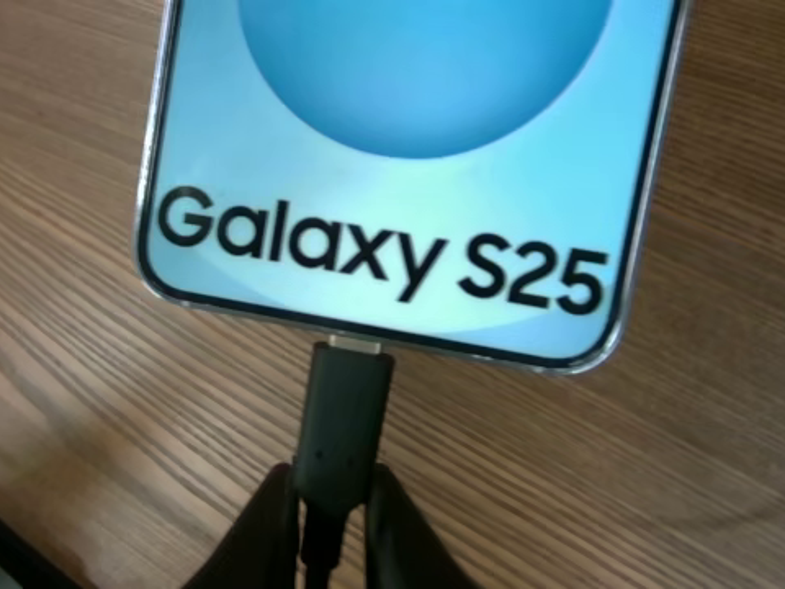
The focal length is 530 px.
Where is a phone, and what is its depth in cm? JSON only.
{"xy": [404, 144], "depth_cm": 7.3}
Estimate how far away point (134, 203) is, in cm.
31.1
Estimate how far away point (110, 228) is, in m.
0.32
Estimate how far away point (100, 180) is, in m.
0.32
